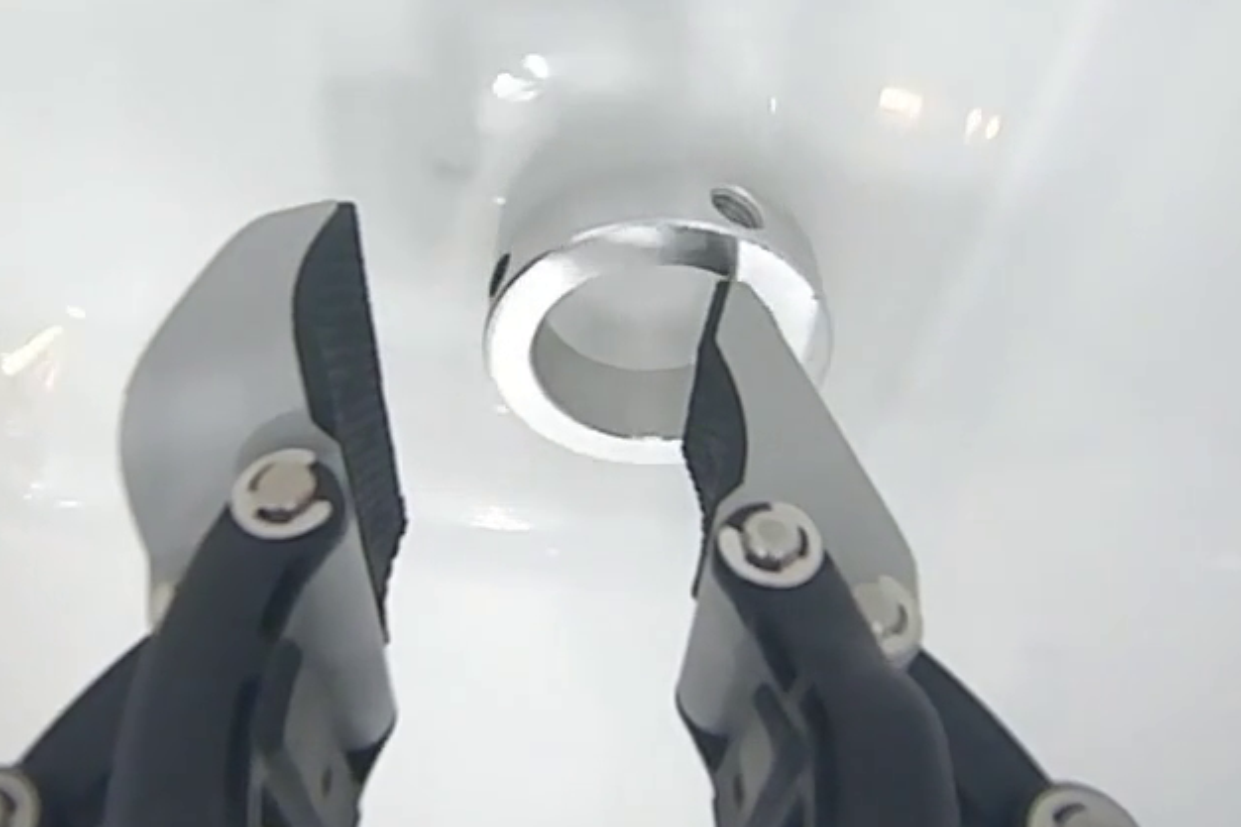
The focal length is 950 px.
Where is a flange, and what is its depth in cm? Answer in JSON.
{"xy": [688, 229], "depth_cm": 12.3}
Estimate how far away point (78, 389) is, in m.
0.173
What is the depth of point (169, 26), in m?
0.123
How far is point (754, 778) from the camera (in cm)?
8.1
